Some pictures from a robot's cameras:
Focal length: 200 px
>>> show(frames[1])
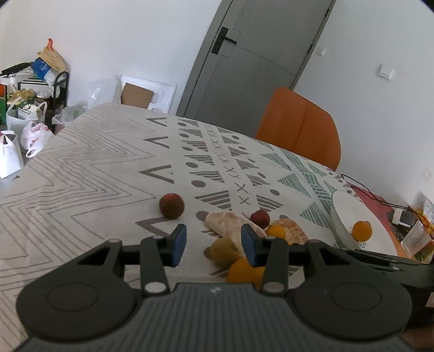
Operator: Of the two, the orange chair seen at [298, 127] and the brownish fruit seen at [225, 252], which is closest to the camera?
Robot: The brownish fruit
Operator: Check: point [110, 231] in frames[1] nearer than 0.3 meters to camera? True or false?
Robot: True
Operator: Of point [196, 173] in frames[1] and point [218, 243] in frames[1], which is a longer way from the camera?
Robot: Point [196, 173] in frames[1]
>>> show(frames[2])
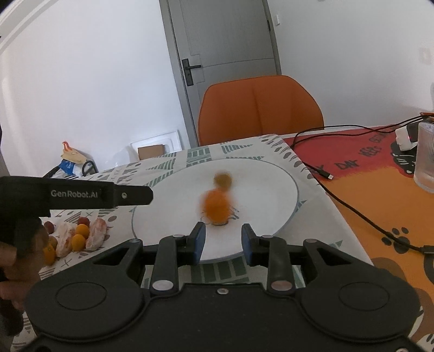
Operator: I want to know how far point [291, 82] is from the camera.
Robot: About 0.711 meters
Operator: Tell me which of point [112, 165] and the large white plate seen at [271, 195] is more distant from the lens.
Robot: Point [112, 165]
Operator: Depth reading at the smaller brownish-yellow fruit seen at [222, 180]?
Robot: About 0.312 meters
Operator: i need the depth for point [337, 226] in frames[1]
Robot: About 0.276 meters
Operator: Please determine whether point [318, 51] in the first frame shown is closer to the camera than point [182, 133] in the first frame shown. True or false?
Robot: False
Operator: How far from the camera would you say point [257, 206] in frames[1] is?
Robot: About 0.276 meters
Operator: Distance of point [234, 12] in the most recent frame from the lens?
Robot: About 1.249 meters
